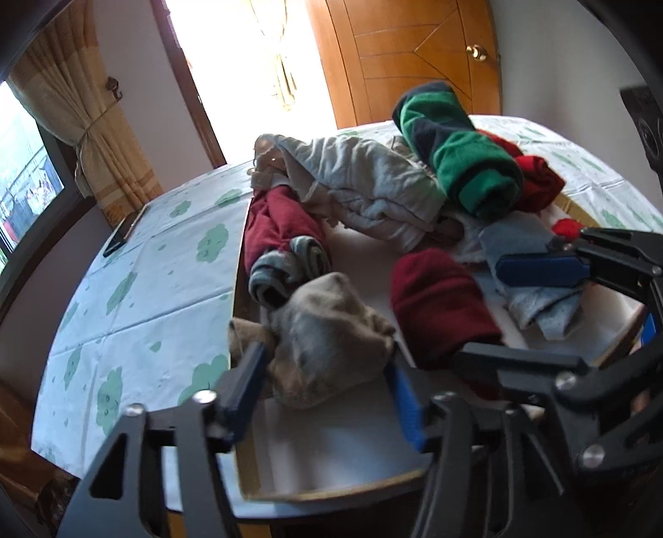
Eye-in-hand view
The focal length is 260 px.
the phone at x=120, y=236 vs the open drawer at x=332, y=476 nearer camera:
open drawer
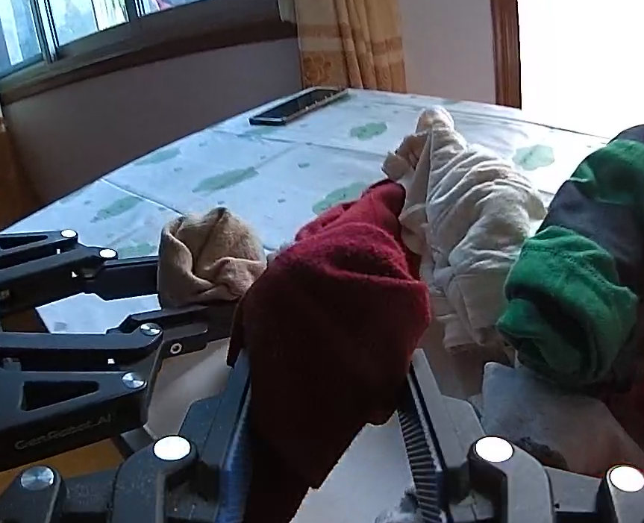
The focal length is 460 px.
the beige garment at x=211, y=252 vs the dark red garment at x=338, y=304 nearer camera:
dark red garment
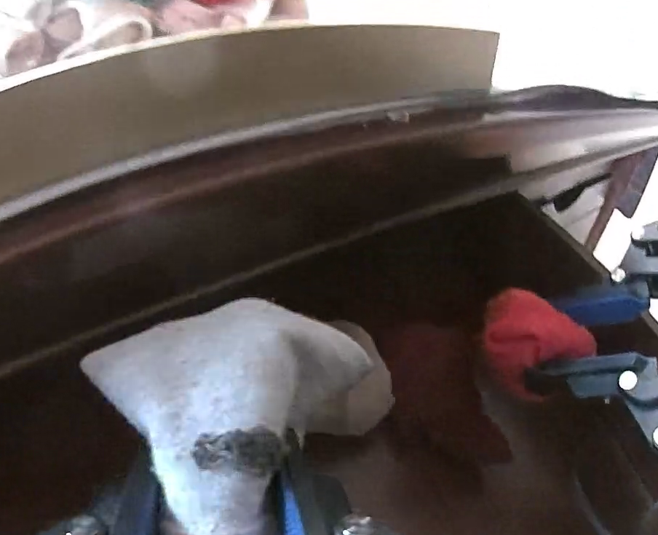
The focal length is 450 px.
the surface at x=175, y=353 vs the surface at x=513, y=184 nearer camera:
surface at x=175, y=353
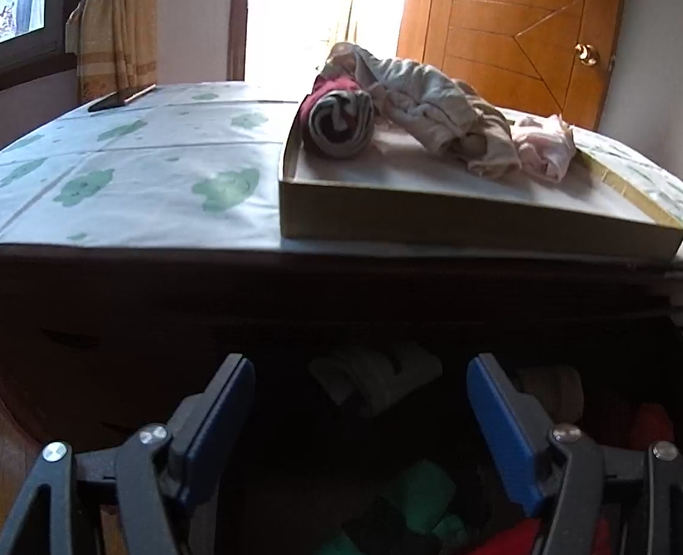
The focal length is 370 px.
the cloud-print cloth at x=129, y=179 vs the shallow cardboard tray at x=430, y=221 nearer camera:
shallow cardboard tray
